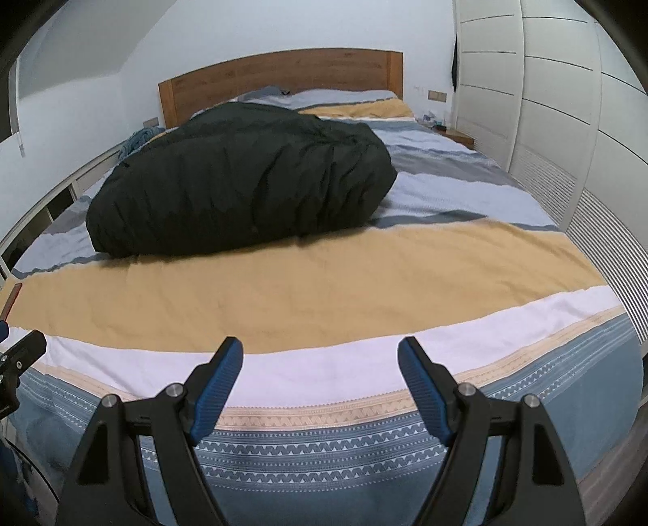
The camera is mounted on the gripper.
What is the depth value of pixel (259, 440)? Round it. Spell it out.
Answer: Six inches.
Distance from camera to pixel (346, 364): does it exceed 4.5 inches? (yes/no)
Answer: Yes.
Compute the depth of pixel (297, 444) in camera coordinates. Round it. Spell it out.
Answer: Six inches.
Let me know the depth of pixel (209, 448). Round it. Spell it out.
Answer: Six inches.
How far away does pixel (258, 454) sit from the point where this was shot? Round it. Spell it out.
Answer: Six inches.
